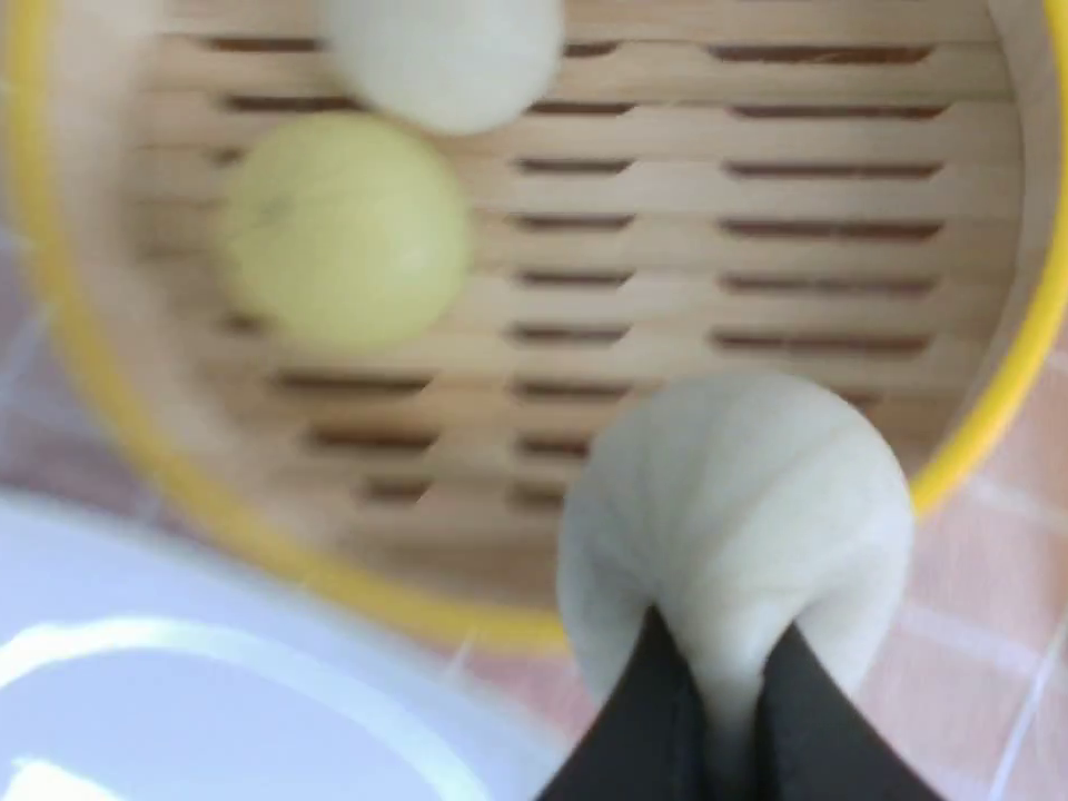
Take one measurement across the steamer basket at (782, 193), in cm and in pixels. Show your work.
Physical size ≈ 12.7 cm
Edges: (547, 97), (547, 645)
Size in pixels = 645 - 97 = 548 px
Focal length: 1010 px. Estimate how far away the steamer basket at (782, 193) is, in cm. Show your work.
Depth = focal length · physical size / size in pixels = 1010 · 12.7 / 548 = 23.4 cm
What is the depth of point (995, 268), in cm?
22.1
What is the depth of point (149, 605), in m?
0.28
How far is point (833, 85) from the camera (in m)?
0.23
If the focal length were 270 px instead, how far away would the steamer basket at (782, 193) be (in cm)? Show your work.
Depth = focal length · physical size / size in pixels = 270 · 12.7 / 548 = 6.3 cm
